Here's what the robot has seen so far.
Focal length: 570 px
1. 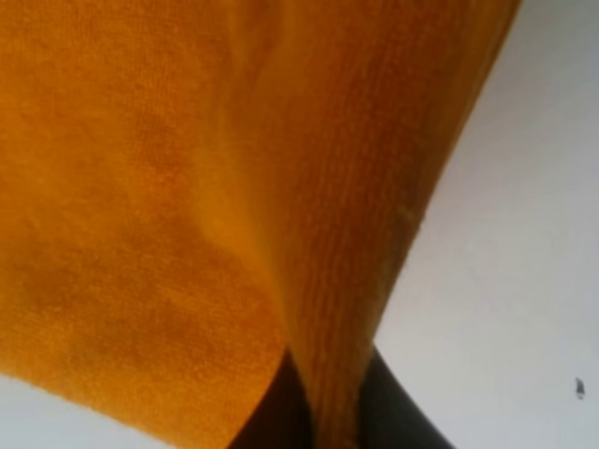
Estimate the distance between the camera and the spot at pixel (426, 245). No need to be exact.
Approximately 17 centimetres
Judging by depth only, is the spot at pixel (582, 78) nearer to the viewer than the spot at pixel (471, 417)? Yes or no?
Yes
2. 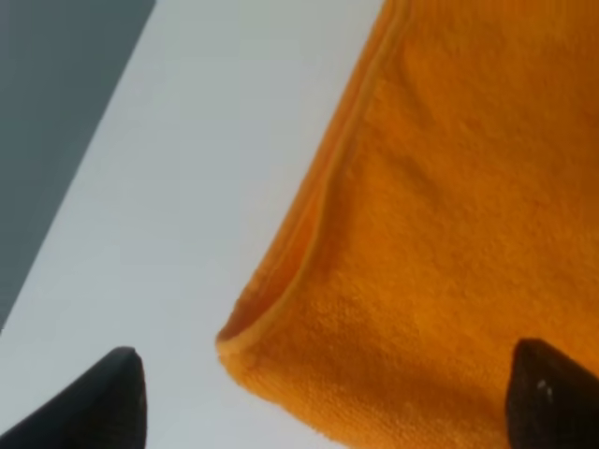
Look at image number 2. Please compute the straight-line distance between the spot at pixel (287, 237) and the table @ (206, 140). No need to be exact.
Approximately 6 centimetres
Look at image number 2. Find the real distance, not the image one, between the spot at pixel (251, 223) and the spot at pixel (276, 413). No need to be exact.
Approximately 8 centimetres
